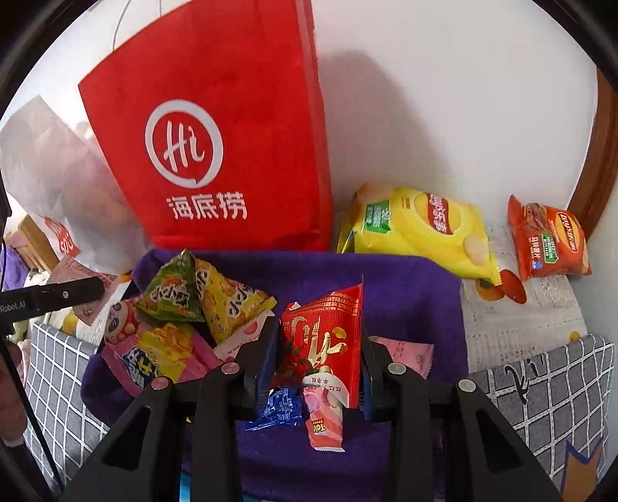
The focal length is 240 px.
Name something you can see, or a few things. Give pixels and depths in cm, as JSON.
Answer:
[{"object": "purple cloth", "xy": [405, 285], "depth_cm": 20.7}, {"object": "green packet", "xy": [174, 293], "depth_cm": 19.0}, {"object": "yellow chip bag", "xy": [417, 231], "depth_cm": 22.3}, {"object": "red bag", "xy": [216, 146], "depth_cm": 15.5}, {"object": "pink-and-yellow pack", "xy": [162, 355], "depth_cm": 13.6}, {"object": "small blue wrapper", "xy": [282, 409], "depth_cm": 14.0}]

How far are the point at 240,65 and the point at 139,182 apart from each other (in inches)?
6.45

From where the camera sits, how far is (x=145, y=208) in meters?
0.216

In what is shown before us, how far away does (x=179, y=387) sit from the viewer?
0.066 m

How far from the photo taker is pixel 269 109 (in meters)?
0.129

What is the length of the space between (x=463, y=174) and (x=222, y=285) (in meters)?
0.318

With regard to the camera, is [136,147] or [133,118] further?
[136,147]

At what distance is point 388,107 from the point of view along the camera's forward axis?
0.220 metres

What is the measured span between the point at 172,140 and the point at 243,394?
7.54 inches

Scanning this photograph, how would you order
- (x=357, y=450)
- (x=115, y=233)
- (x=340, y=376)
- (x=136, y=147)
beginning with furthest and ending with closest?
1. (x=115, y=233)
2. (x=136, y=147)
3. (x=357, y=450)
4. (x=340, y=376)

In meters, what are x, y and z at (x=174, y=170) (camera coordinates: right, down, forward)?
(-0.124, -0.082, 0.175)

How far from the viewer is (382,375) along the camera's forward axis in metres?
0.073

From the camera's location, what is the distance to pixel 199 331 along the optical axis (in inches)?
7.88

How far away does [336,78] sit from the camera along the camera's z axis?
0.668 feet

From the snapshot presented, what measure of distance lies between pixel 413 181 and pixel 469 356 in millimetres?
222

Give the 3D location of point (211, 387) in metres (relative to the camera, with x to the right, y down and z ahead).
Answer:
(-0.033, 0.040, 0.063)

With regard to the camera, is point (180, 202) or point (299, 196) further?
point (180, 202)

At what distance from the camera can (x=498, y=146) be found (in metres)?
0.217
